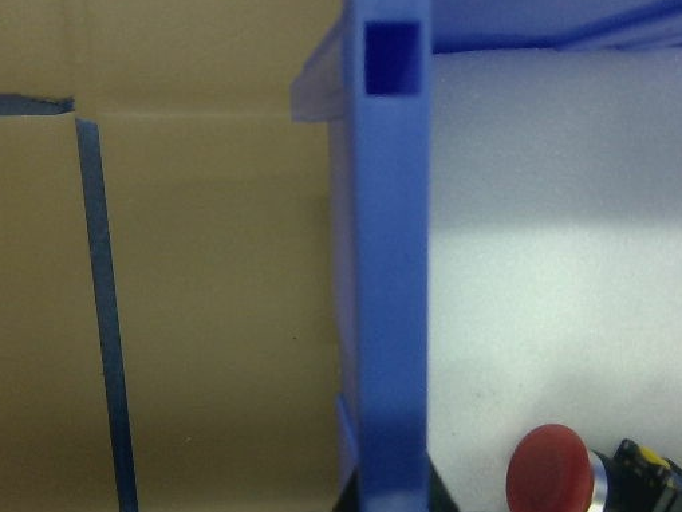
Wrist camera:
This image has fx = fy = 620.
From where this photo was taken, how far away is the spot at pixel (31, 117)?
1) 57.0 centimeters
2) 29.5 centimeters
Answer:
2
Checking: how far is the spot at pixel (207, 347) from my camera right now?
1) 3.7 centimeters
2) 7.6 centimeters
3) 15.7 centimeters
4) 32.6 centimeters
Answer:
4
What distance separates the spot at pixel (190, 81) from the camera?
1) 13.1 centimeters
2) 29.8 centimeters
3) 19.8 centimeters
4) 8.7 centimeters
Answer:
2
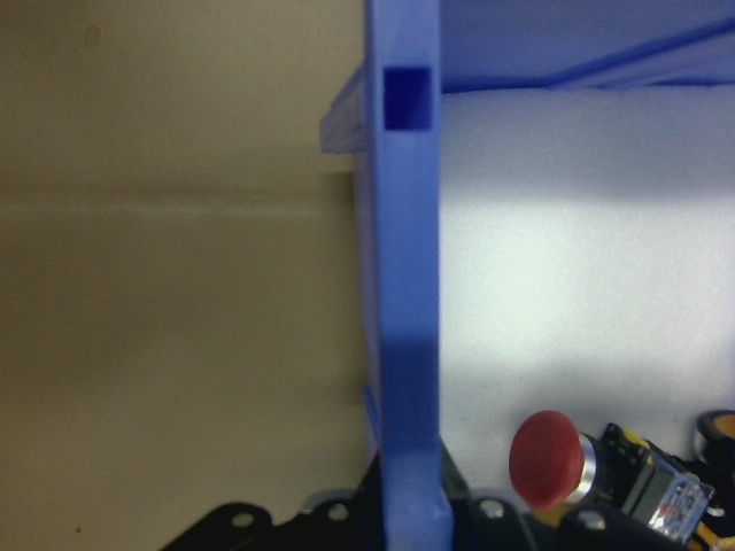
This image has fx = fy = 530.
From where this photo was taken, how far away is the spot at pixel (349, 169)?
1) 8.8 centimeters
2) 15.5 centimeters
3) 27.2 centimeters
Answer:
3
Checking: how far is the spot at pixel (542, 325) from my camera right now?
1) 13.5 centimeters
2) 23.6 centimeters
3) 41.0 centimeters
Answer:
2
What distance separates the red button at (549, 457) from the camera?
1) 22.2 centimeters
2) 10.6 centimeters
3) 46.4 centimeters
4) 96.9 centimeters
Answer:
1
